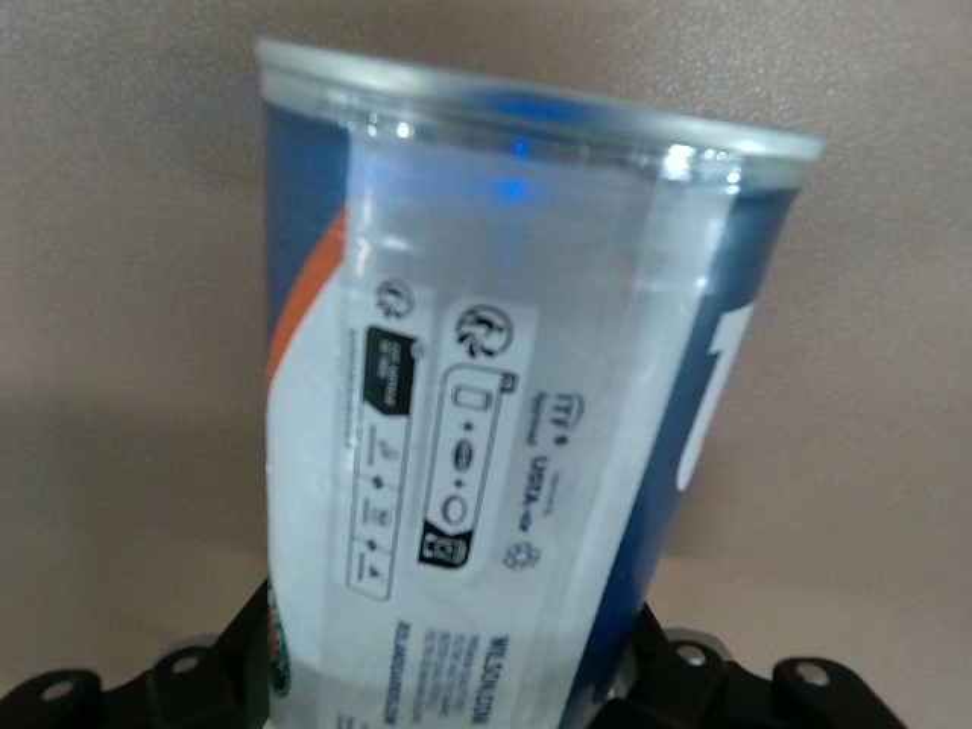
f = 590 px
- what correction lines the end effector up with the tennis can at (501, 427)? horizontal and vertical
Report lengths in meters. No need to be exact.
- 0.01 meters to the right and 0.06 meters up
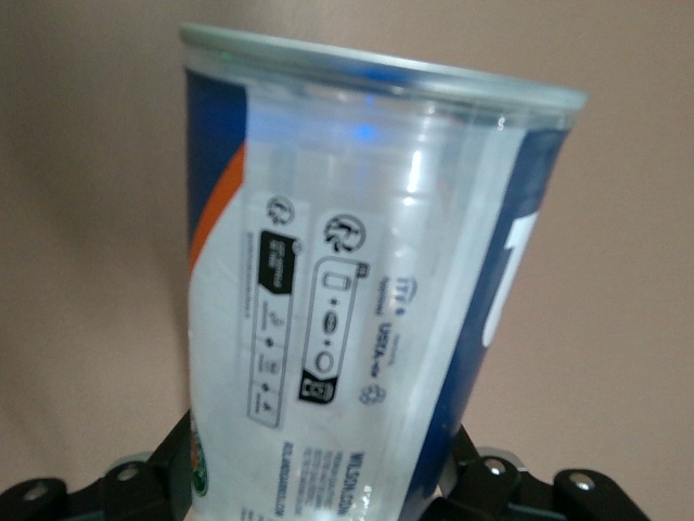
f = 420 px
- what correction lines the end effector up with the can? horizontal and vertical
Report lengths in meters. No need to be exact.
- 0.01 meters to the right and 0.06 meters up
